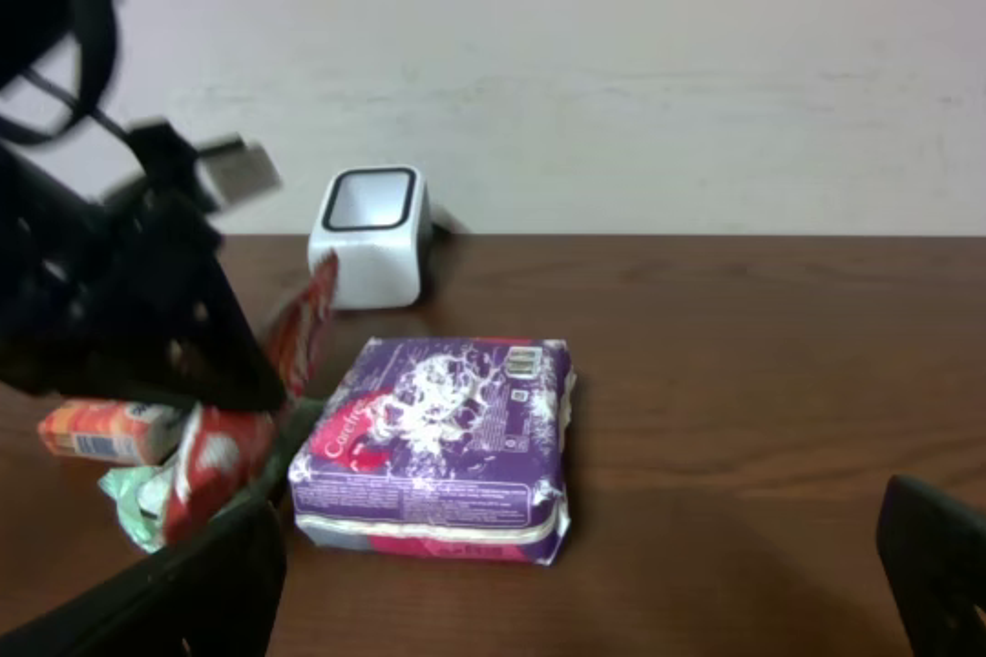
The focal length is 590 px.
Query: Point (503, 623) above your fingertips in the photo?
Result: No.
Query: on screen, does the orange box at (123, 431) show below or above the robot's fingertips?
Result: The orange box at (123, 431) appears above the robot's fingertips in the photo.
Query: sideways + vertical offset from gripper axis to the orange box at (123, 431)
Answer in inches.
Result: It's 9.8 in to the left and 4.7 in down.
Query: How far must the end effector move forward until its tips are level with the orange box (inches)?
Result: Close to 7.9 in.
